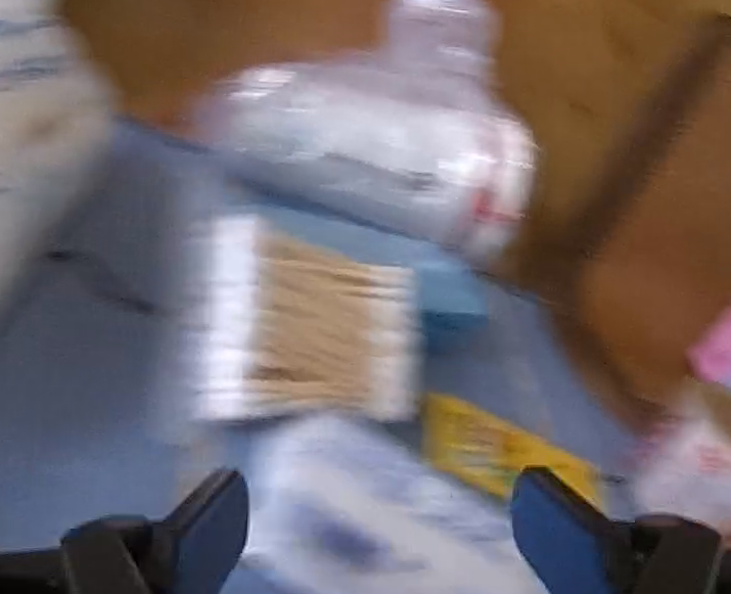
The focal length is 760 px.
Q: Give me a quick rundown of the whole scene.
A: A two-fingered gripper is over a blue surface with assorted small items on it, including a bundle of cotton swabs, a clear plastic bottle and a white-and-blue package. There is brown, wood-like material behind them. The frame is quite blurry, so fine print can't be read.
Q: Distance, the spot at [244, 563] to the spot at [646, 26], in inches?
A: 17.1
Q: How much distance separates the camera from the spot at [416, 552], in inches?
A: 8.3
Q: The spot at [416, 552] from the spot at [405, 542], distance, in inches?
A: 0.2
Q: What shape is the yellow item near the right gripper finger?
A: It looks like a flat, elongated rectangle.
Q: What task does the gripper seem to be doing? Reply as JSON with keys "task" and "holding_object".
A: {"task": "moving over a group of small household items, possibly to pick one up", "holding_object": "unclear"}
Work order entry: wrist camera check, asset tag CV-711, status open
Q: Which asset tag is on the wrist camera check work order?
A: The asset tag is CV-711.
